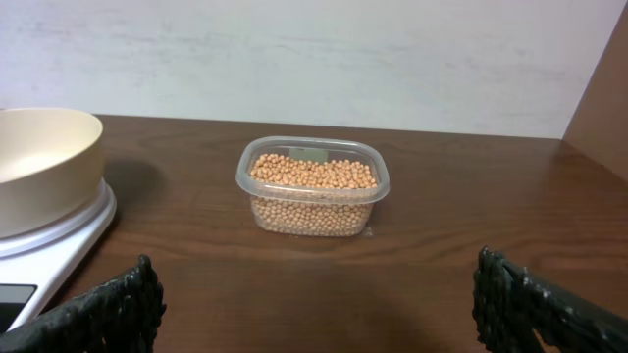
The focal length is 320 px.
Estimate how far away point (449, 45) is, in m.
0.549
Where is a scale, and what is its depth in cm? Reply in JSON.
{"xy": [42, 253], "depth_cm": 27.7}
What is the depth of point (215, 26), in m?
0.518
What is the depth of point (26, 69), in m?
0.541
